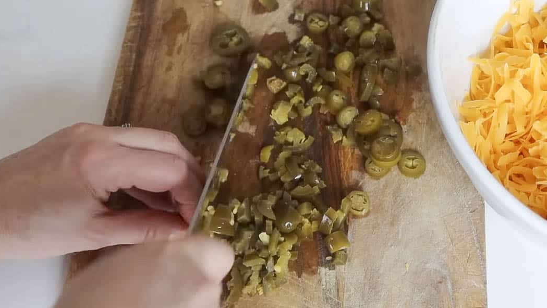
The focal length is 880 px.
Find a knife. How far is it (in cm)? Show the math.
Position in the image: (221, 152)
Edge pixels: (191, 233), (255, 59)
Size in the image = sqrt((255 - 191)**2 + (233 - 59)**2) = 185 px
Actual size ~ 14.5 cm
Distance from the camera = focal length * actual size / size in the image = 880 * 14.5 / 185 = 69.0 cm
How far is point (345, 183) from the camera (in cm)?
69.3
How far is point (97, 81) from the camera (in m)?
0.749
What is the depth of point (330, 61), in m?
0.736
